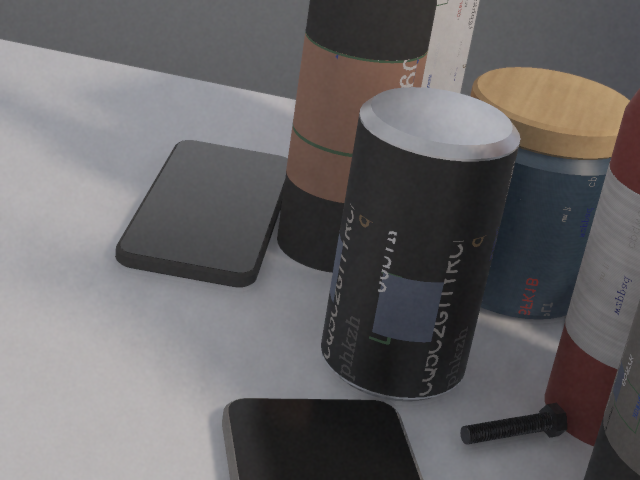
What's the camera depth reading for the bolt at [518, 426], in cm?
roughly 49.2 centimetres
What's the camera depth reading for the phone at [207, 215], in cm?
roughly 61.8 centimetres
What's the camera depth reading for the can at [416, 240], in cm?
roughly 46.9 centimetres
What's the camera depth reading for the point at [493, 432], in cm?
roughly 48.7 centimetres
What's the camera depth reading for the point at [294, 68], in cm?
roughly 301.6 centimetres
